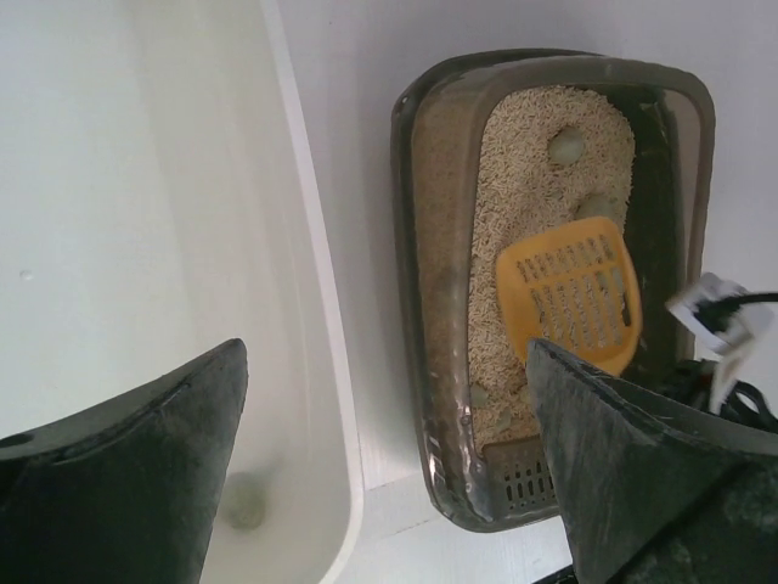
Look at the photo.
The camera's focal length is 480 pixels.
- To avoid a collision with the orange slotted scoop at (568, 292), should the gripper sidestep left or right?
- left
- Getting the litter box at (501, 489) to the white tub at (163, 236) means moving it which way on screen, right or left?
- left
- If someone slid the litter box at (501, 489) over to the orange slotted scoop at (568, 292), would it travel up or down in the frame?
- up
- Looking at the picture, is the litter box at (501, 489) down or up from the white tub at (163, 236)? Just say which.
- down
